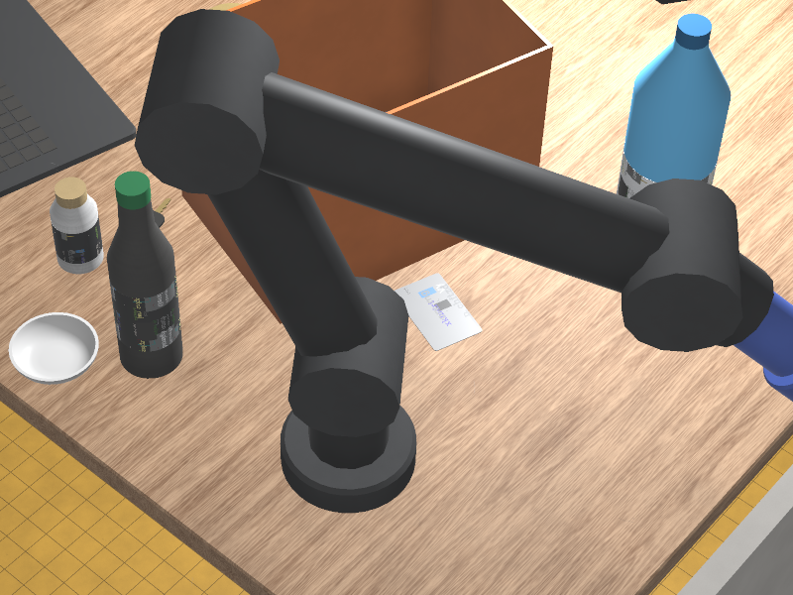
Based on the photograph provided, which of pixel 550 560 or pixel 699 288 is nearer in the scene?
pixel 699 288

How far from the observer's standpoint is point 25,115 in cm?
199.5

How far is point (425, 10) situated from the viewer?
76.83 inches

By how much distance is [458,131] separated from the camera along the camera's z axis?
5.854 ft

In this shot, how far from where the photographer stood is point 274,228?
1456mm

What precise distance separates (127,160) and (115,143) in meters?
0.023

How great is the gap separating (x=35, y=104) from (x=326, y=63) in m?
0.324

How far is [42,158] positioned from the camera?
1956mm

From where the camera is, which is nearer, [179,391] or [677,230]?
[677,230]

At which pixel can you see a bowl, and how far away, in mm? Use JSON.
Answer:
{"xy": [54, 348], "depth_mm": 1801}

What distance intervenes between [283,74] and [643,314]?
572mm

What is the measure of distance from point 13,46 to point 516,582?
848 mm

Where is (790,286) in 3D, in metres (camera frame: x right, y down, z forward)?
(0.391, -0.011, 1.883)

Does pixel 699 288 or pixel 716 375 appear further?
pixel 716 375

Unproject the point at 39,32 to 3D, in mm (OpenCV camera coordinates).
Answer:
(-392, -291, 2083)

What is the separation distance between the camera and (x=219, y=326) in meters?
1.829

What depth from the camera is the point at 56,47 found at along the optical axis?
6.783 feet

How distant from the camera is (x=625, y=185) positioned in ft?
5.873
